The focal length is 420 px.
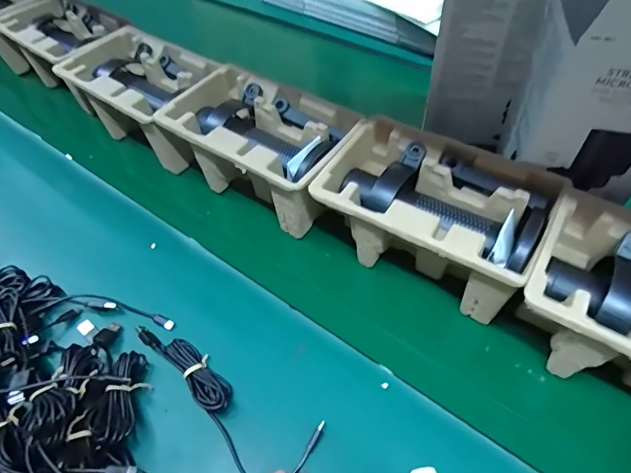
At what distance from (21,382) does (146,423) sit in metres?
0.113

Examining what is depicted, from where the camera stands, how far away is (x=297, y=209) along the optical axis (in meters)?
0.476

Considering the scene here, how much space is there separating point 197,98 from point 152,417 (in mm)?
385

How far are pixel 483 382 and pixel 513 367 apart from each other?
35 mm

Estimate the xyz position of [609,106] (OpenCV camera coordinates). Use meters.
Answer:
(0.259, -0.115, 0.370)

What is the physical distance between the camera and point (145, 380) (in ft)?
1.354

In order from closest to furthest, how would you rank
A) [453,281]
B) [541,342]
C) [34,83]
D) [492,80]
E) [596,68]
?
[596,68] < [541,342] < [453,281] < [492,80] < [34,83]

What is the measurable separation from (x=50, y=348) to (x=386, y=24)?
75.0 cm

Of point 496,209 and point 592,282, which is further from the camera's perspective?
point 496,209

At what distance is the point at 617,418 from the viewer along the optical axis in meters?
0.388

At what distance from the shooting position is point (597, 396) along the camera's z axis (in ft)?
1.302

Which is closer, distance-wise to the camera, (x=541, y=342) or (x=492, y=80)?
(x=541, y=342)

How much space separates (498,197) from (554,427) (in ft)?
0.744

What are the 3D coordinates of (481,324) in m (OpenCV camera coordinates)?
(0.177, 0.093, 0.448)

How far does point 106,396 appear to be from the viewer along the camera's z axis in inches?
15.04

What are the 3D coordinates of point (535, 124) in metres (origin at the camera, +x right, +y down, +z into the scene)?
(0.222, -0.113, 0.424)

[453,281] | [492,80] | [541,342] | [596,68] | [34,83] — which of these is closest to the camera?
[596,68]

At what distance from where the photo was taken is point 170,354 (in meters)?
0.426

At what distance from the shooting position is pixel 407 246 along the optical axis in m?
0.482

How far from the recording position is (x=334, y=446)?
38.6 cm

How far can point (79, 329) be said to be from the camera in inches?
17.79

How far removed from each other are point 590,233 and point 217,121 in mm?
420

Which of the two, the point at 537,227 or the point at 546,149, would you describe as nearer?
the point at 537,227
